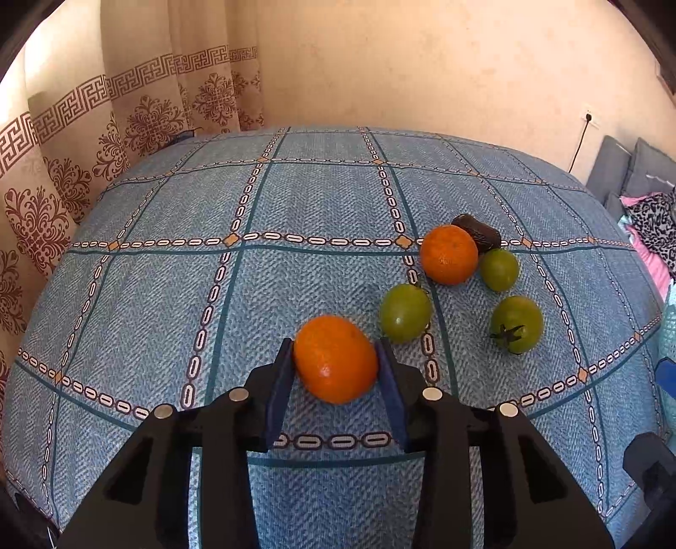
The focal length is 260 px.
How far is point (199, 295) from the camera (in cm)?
14.7
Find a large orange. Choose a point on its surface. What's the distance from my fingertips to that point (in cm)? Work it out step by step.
Where the fingertips would meet: pixel (334, 346), depth ≈ 13.1 cm
Large orange: pixel (334, 357), depth ≈ 9.9 cm
Ahead = object depth − fingertip depth = 9.9 − 13.1 = -3.2 cm
Right of the fingertips ≈ 0.0 cm
Down from the fingertips ≈ -0.4 cm
Distance = √(ahead² + right² + down²) = √((-3.2)² + 0.0² + (-0.4)²) = 3.2 cm
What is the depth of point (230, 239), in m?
0.181
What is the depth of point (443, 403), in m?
0.068
